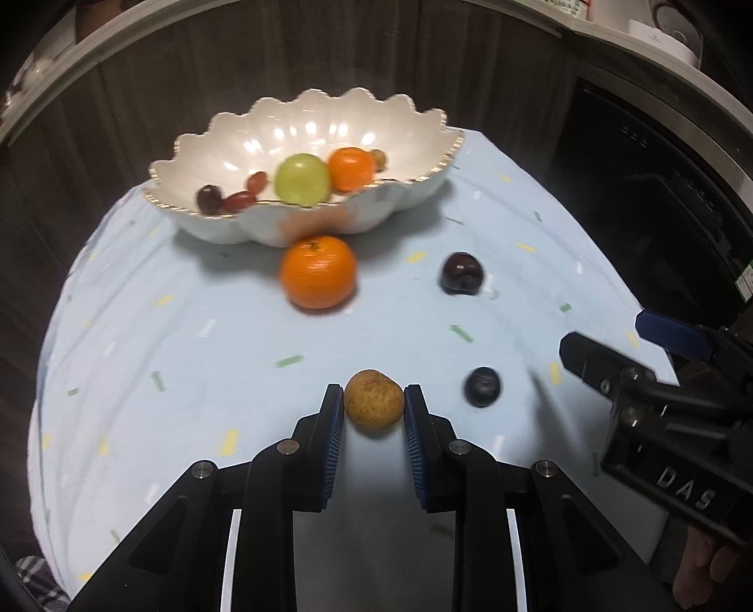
the small tan fruit @ <375, 400>, width
Tell me briefly.
=> 0.025 m wide.
Next, the distance between the white scalloped bowl @ <239, 145> and the green fruit @ <301, 179>. Answer in a sentence.
=> The distance is about 0.156 m.
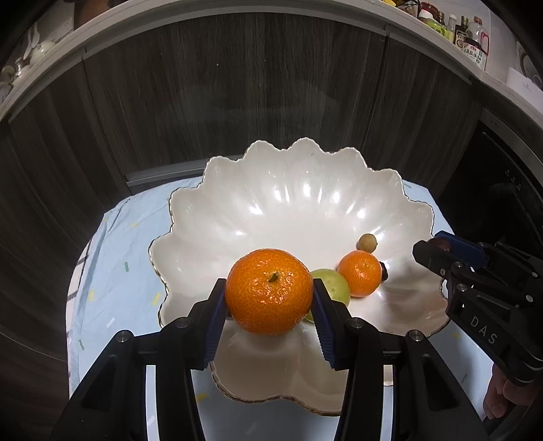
the big mandarin @ <268, 291>, width
Tell me briefly.
=> 0.045 m wide.
Next, the distance between the white scalloped bowl @ <304, 201> and the big mandarin @ <268, 291>. Answer in a sentence.
=> The distance is about 0.190 m.
